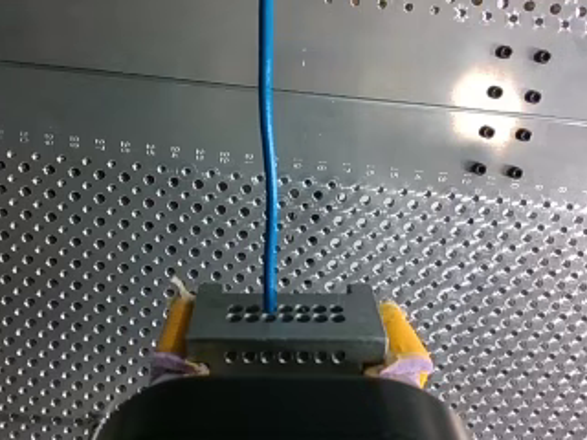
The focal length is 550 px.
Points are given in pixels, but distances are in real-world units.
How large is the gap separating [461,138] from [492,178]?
0.144 ft

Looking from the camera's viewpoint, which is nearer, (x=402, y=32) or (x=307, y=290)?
(x=402, y=32)

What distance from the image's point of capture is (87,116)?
1.421 ft

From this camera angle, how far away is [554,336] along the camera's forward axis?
1.655 ft

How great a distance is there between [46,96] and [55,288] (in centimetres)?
16.3

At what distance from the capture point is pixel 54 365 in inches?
19.56

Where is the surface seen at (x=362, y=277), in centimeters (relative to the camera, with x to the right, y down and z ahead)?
(6.0, 5.0, 48.1)

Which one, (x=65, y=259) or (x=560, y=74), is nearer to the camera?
(x=560, y=74)

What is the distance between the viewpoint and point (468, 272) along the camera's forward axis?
0.482 m

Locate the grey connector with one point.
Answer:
(287,325)

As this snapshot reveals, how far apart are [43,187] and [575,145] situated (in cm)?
43.1

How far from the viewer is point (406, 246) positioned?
1.559ft

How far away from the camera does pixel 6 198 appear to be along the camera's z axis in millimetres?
449

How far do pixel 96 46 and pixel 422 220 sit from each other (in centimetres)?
29.3

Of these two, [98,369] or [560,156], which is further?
[98,369]

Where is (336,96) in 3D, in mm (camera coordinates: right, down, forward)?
(34, -97, 436)

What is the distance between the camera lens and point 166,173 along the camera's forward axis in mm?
448

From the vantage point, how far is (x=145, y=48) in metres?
0.420
